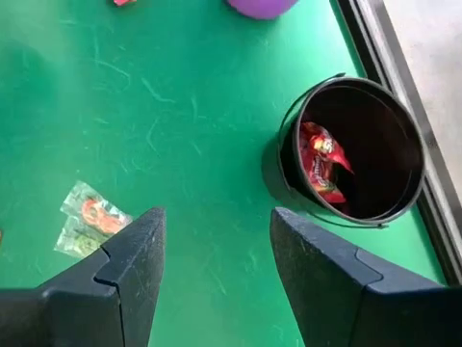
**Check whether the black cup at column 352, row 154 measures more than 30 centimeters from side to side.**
no

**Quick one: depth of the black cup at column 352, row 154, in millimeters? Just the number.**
390

